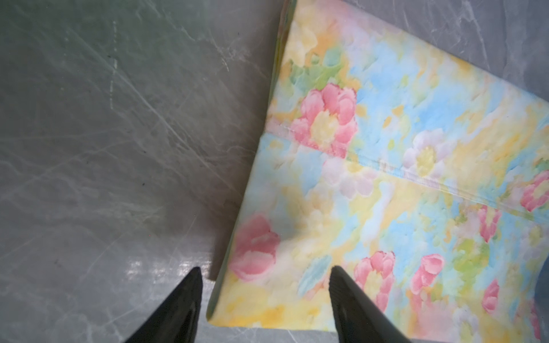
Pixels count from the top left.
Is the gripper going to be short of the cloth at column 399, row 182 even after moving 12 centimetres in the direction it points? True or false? False.
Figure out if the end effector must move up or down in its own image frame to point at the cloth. In the picture, up.
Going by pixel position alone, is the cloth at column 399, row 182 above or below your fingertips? In the photo, the cloth at column 399, row 182 is above the fingertips.
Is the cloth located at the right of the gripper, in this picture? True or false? True.
